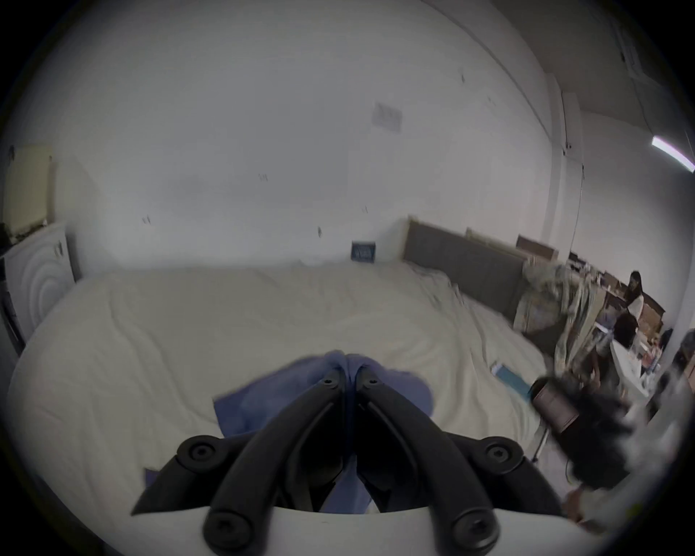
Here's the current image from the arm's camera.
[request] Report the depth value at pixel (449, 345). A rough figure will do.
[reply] approximately 58 centimetres
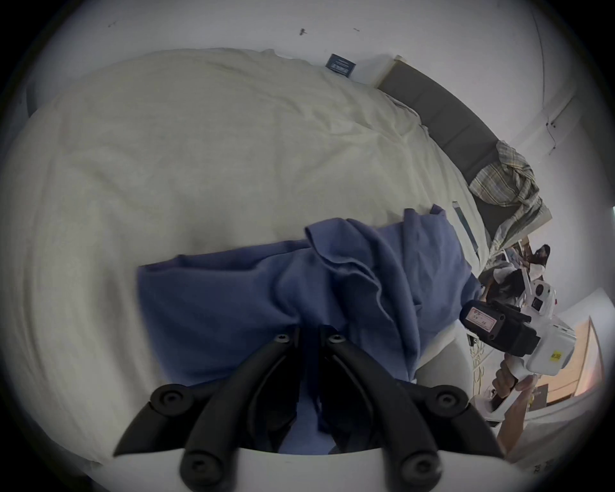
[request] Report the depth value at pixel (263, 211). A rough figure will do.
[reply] approximately 16 centimetres
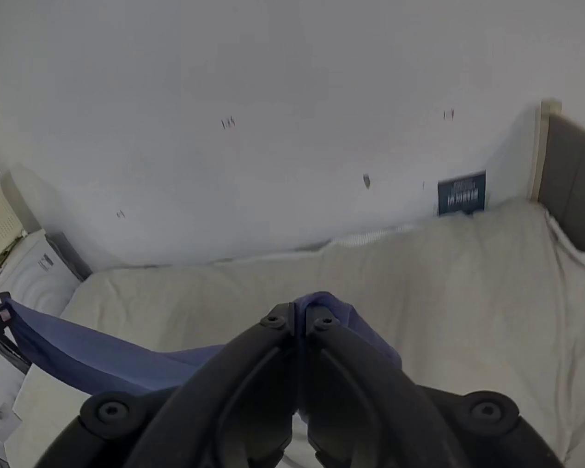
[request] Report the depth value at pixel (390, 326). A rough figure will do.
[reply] approximately 55 centimetres
